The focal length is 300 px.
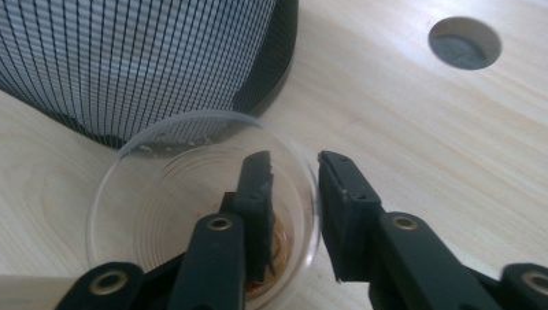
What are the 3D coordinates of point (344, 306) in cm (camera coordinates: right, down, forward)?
(3.8, 8.3, 16.3)

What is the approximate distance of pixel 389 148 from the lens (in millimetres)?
193

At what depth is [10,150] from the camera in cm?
21.1

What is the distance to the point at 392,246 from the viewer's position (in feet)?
0.205

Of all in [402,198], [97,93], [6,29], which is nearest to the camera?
[6,29]

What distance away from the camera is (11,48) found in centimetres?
10.6

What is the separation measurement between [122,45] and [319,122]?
0.129 metres

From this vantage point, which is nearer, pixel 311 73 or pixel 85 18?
pixel 85 18

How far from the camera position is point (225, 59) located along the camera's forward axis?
14.7 cm

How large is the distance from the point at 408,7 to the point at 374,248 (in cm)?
22.9

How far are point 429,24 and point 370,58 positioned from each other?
0.056 m

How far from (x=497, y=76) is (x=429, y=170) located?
9.0 cm

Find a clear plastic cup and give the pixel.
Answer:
(155,196)

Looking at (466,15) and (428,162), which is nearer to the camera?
(428,162)

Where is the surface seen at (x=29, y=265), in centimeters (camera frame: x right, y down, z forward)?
(-15.3, 6.9, 18.1)

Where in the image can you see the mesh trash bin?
(134, 52)

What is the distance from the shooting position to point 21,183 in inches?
7.91

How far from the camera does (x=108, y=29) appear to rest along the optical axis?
0.106 metres

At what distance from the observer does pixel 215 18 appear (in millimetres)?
128
